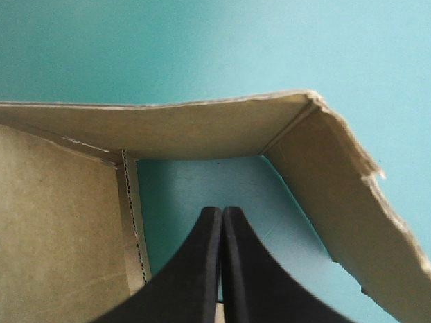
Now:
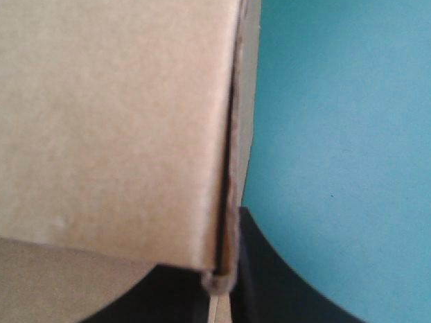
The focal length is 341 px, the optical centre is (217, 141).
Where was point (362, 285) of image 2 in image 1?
hidden
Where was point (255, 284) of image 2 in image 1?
on the gripper
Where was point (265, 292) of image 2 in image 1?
on the gripper
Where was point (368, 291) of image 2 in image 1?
hidden
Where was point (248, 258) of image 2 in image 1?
on the gripper
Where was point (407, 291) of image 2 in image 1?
hidden
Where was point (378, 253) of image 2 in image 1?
hidden
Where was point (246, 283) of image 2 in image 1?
on the gripper
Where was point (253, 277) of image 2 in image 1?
on the gripper
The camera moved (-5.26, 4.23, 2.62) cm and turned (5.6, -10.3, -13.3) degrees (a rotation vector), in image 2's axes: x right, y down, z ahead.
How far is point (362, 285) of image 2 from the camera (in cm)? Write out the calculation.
Match in image 1: hidden, so can't triangulate
Estimated depth ≈ 22.2 cm
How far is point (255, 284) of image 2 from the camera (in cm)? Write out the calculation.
Match in image 1: it moves with the camera, so can't triangulate
Estimated depth ≈ 7.3 cm
